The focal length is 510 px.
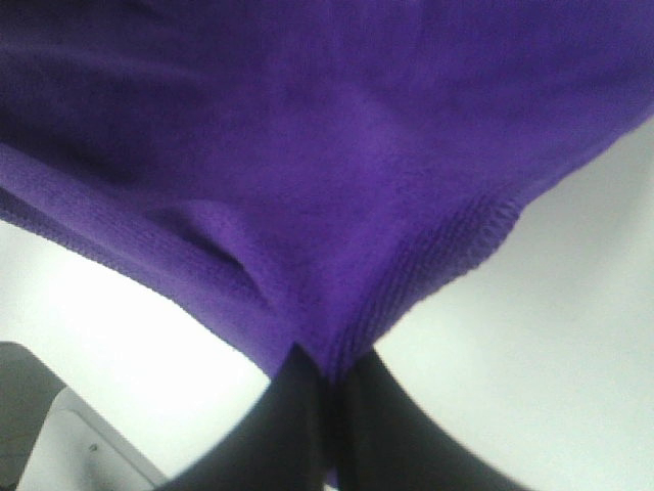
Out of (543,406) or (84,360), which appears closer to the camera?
(543,406)

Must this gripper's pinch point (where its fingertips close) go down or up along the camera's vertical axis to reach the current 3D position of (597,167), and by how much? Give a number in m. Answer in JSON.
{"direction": "up", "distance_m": 0.059}

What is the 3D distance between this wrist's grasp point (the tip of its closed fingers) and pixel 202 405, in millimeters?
243

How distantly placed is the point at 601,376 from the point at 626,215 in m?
0.076

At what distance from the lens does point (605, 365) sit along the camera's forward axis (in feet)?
0.789

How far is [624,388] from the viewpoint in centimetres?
23.8

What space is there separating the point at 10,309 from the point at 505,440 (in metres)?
0.363

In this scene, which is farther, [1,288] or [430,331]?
[1,288]

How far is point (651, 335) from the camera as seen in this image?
232 millimetres

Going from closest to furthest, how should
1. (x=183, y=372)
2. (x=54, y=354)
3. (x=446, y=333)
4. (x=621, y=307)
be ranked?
(x=621, y=307), (x=446, y=333), (x=183, y=372), (x=54, y=354)

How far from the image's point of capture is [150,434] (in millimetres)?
353

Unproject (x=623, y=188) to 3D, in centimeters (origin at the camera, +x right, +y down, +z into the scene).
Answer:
(13.3, -1.7, 23.1)

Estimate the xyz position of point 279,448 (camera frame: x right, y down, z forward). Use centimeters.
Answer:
(-0.7, 3.0, 7.0)

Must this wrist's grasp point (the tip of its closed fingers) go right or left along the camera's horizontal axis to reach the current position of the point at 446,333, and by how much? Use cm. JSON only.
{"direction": "right", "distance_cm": 6.2}

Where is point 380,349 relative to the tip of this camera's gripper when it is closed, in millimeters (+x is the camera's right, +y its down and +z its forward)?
(29, 36, 162)

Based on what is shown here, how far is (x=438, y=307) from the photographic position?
26.8 centimetres

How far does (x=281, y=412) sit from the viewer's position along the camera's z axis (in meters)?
0.080

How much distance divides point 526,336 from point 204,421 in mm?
208

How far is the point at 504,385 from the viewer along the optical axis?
259 millimetres

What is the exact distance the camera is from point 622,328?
9.31 inches

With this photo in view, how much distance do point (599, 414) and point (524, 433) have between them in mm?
36

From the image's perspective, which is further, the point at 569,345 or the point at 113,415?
the point at 113,415

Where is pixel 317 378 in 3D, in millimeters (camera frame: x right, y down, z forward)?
(-2, 27, 92)

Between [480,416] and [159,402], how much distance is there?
0.690 ft

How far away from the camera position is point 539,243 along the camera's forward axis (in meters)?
0.247

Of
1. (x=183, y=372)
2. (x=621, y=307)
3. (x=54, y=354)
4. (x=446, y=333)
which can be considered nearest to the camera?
(x=621, y=307)

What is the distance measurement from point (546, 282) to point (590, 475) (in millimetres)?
94
